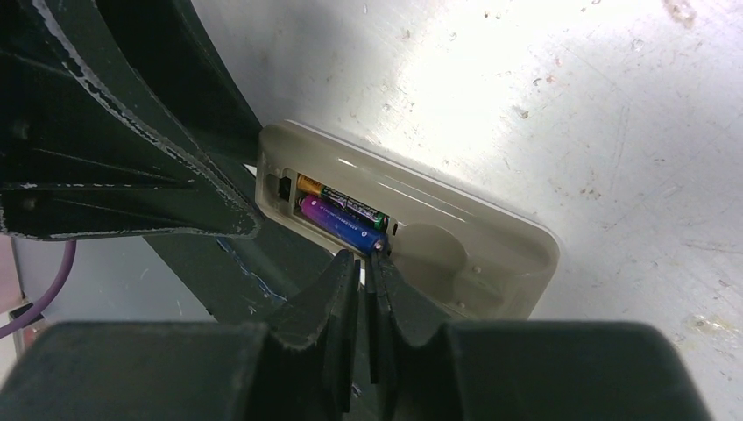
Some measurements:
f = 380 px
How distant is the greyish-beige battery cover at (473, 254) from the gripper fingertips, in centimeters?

Approx. 4.3 centimeters

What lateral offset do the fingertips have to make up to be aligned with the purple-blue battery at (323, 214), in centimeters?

Left 1.5 centimeters

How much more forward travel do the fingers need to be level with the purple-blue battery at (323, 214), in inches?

Approx. 0.7 inches

